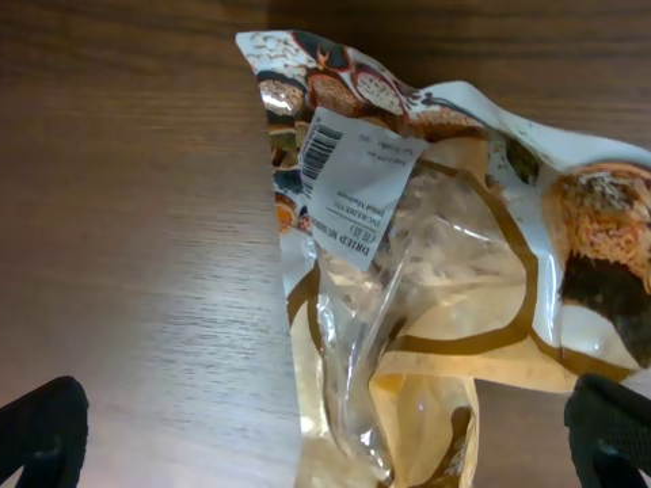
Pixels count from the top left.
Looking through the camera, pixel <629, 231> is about 3.3 inches away.
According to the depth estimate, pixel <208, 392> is 9.7 inches from the camera.
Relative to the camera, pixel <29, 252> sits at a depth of 9.3 inches.
